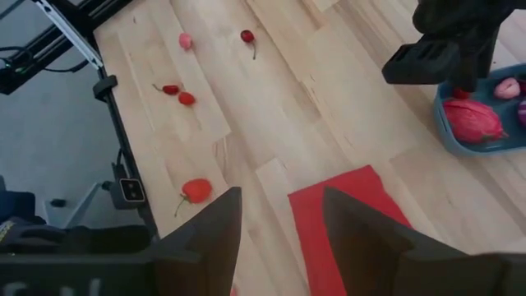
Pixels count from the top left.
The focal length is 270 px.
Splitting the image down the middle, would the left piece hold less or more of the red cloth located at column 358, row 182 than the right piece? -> less
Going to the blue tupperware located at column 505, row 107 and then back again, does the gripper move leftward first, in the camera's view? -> no
